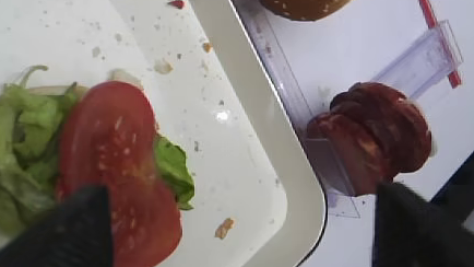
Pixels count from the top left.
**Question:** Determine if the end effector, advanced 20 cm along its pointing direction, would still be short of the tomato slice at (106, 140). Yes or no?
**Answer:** No

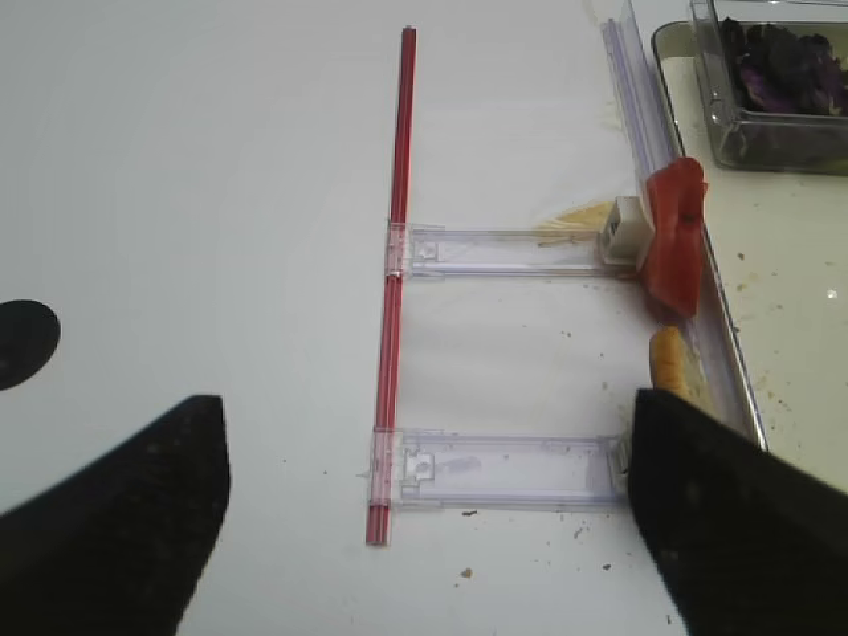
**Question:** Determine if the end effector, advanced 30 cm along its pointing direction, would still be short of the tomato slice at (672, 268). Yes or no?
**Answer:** No

